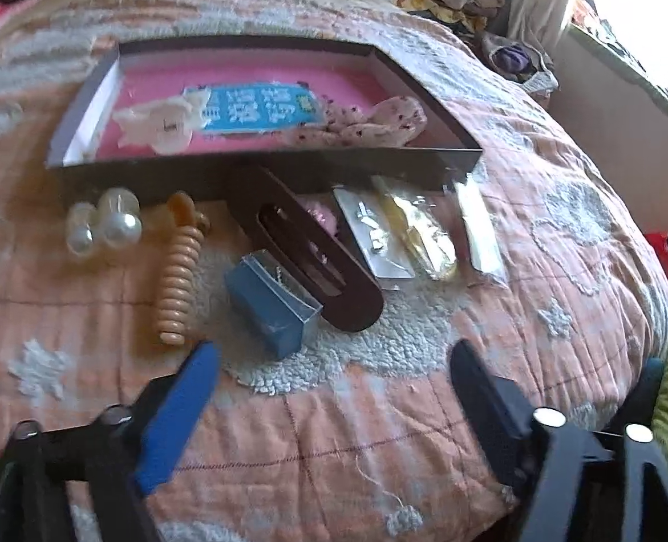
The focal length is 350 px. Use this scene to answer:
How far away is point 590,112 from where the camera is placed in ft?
4.08

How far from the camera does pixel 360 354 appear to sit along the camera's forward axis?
0.574 ft

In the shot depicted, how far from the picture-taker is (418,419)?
0.529 ft

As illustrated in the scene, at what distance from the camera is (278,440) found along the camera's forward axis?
0.14 meters

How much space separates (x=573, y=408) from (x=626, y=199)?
162.5cm

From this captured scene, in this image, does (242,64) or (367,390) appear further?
(242,64)

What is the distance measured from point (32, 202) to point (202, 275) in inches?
5.44

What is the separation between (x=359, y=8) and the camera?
23.47 inches

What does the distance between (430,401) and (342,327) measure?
2.38 inches

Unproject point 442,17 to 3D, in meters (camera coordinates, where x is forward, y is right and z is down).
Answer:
(1.350, 0.548, -1.248)

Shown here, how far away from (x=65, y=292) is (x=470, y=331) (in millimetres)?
231

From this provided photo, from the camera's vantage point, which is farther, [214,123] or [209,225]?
[214,123]

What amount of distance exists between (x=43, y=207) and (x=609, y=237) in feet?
1.76

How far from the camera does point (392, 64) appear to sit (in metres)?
0.34

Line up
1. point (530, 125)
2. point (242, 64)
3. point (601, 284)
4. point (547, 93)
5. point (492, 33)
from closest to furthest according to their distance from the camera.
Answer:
point (601, 284) → point (242, 64) → point (530, 125) → point (547, 93) → point (492, 33)

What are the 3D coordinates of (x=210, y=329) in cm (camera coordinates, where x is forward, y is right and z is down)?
(16.0, -5.9, 2.9)

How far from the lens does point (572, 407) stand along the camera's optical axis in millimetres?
188

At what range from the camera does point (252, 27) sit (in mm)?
404

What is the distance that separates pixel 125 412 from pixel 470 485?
169 mm

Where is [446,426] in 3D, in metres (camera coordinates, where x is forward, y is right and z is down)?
(0.162, 0.058, 0.081)

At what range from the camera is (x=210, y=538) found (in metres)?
0.11

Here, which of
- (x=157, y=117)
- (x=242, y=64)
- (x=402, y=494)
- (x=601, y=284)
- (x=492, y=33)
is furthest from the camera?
(x=492, y=33)

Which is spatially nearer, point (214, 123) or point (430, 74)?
point (214, 123)
